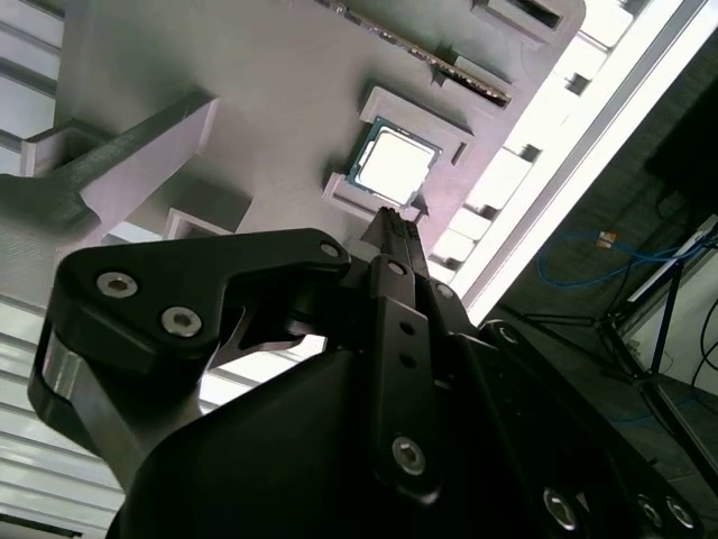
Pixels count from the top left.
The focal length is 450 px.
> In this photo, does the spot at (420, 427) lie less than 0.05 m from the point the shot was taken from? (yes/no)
no
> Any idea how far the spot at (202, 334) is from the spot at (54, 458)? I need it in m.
0.44
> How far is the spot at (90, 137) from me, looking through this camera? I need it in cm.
23
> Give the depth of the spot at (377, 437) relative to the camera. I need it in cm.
6
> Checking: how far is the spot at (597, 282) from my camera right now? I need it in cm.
130
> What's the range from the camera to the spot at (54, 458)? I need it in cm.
40
